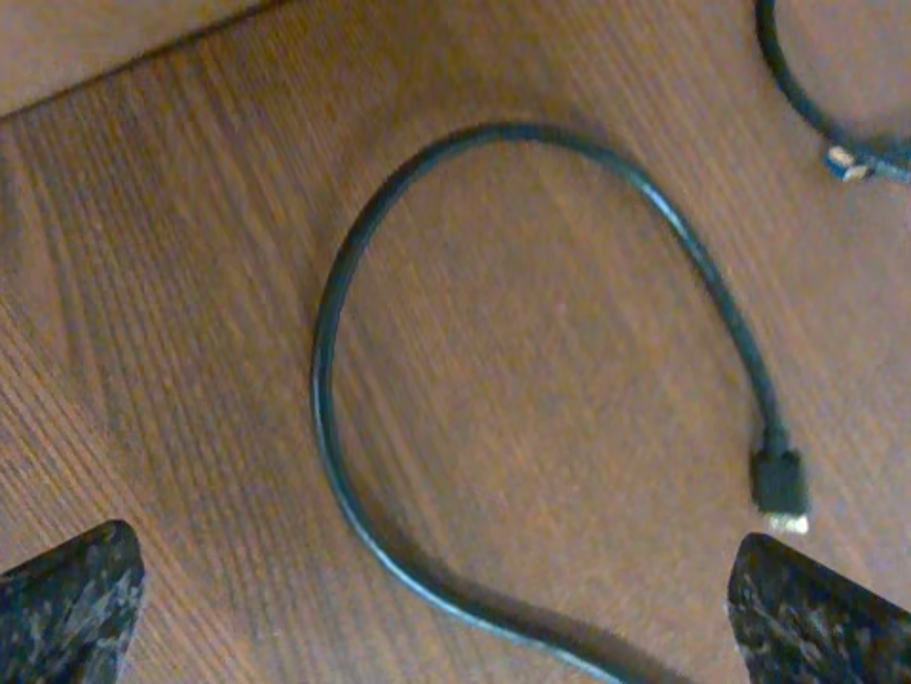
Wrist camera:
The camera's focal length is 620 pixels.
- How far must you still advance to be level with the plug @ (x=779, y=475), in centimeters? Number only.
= 9.8
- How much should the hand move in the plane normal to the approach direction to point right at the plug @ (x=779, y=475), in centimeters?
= right 11.3 and down 6.1
